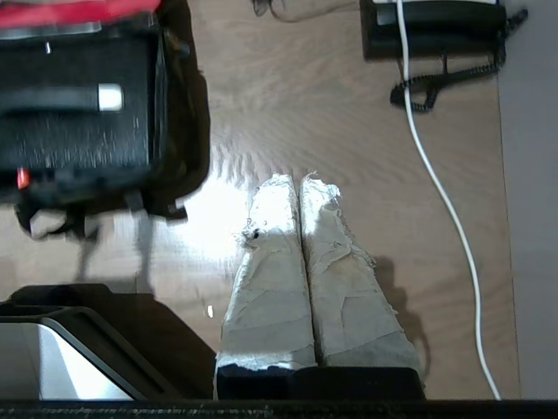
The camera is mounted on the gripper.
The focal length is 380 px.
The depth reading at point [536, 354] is 55.9 cm.
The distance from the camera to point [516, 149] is 58.5 cm.
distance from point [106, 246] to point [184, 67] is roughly 32.4 cm
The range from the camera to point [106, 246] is 60.6 cm.
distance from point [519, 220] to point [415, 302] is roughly 19.9 cm
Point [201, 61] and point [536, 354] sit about 68.6 cm from each other.
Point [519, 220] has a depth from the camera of 58.3 cm.
